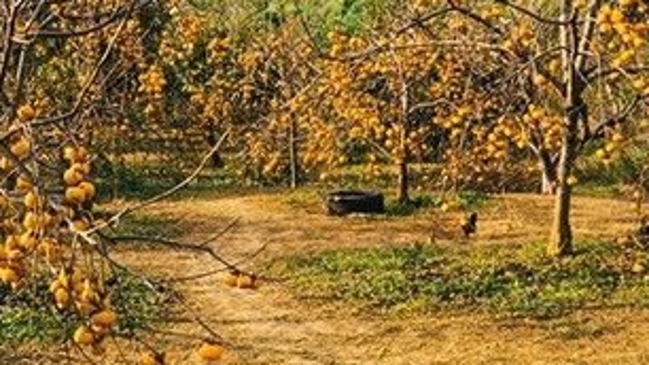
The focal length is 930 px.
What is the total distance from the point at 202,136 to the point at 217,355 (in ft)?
43.3

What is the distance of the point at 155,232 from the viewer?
34.2 ft

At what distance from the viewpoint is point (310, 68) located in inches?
530

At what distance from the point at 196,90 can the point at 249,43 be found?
1.89 m

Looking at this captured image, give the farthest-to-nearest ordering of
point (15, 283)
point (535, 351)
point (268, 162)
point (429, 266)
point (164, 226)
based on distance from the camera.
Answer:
point (268, 162) > point (164, 226) > point (429, 266) > point (535, 351) > point (15, 283)

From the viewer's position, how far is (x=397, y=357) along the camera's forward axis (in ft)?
19.7

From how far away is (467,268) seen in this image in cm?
812

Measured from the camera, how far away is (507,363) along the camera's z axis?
578cm

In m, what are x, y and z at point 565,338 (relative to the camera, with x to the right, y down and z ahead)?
(1.60, 1.03, 6.22)

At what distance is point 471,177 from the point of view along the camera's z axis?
12058 millimetres

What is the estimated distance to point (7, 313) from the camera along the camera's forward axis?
23.2 ft

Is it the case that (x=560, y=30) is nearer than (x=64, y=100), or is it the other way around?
(x=560, y=30)

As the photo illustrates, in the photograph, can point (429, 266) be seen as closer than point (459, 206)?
Yes

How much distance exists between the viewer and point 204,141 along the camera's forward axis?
51.8ft

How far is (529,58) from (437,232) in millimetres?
2790

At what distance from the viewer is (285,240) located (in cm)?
990

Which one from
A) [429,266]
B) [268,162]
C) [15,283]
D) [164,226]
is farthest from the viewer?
[268,162]

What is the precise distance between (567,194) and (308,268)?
2413 millimetres

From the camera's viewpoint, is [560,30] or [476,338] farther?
[560,30]

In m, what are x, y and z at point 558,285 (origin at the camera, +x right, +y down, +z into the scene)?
(1.88, 0.82, 7.46)

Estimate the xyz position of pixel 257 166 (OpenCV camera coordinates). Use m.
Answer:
(-1.03, -0.26, 14.34)

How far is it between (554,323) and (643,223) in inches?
108

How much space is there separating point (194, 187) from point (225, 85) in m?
1.64
